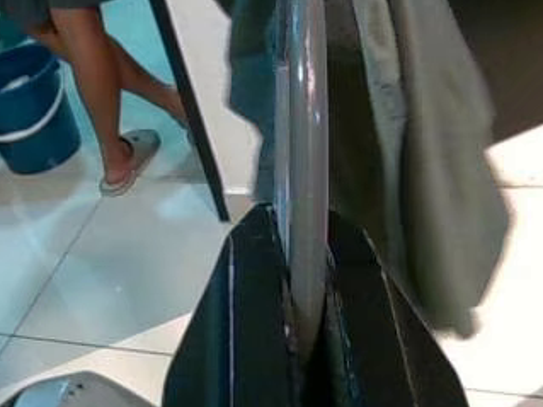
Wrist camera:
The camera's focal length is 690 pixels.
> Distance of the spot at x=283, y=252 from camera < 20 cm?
yes
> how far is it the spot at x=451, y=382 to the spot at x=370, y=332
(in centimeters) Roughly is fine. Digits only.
1
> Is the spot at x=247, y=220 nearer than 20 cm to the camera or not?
yes
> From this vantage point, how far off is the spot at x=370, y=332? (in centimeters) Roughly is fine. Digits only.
8
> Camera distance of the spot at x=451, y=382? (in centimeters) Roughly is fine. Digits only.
8
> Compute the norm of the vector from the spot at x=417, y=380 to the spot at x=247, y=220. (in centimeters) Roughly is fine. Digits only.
3
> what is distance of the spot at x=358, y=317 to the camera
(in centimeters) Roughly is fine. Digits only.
8
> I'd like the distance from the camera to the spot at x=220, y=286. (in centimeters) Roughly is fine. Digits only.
8
